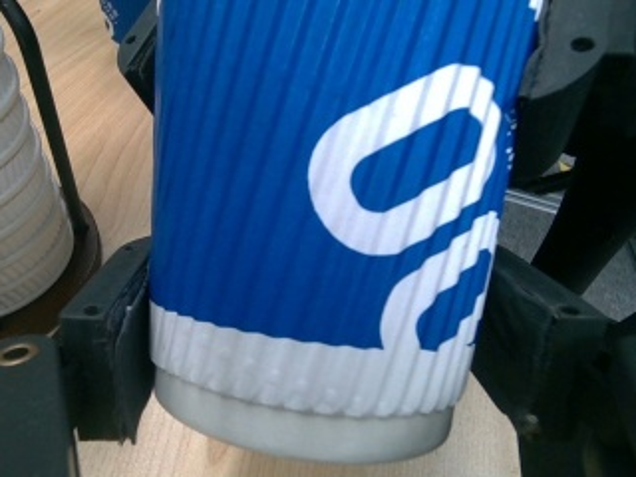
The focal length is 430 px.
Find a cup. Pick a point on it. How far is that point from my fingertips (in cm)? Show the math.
Where the fingertips would meet: at (297, 267), depth ≈ 11.4 cm
Cup: at (334, 118), depth ≈ 5.4 cm
Forward = object depth - fingertip depth = 5.4 - 11.4 = -6.0 cm
Right of the fingertips ≈ 0.0 cm
Down from the fingertips ≈ -2.3 cm
Distance = √(forward² + right² + down²) = √((-6.0)² + 0.0² + (-2.3)²) = 6.4 cm
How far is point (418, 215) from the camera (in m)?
0.058
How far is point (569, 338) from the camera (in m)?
0.061
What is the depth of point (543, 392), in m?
0.065
